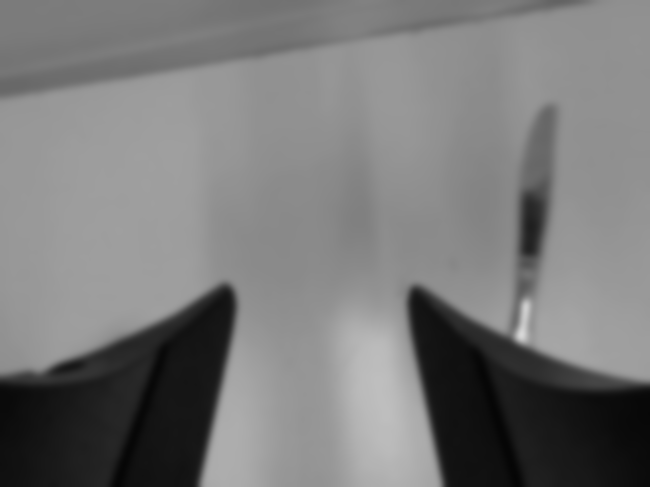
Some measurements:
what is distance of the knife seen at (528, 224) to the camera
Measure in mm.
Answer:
Depth: 290 mm.
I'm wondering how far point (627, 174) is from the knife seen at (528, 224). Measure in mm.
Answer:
About 77 mm apart.
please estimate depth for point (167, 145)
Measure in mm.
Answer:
Approximately 358 mm.
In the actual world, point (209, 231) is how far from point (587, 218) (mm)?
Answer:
Somewhere around 299 mm.
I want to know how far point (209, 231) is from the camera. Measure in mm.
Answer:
Roughly 344 mm.
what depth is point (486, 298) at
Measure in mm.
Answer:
Its depth is about 292 mm.
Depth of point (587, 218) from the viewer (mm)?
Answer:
I'd say 283 mm.
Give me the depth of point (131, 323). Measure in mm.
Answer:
Estimated at 358 mm.
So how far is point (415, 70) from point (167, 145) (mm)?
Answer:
Around 228 mm.
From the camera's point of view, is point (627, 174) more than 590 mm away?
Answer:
no
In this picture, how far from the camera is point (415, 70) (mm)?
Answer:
It's about 314 mm away.
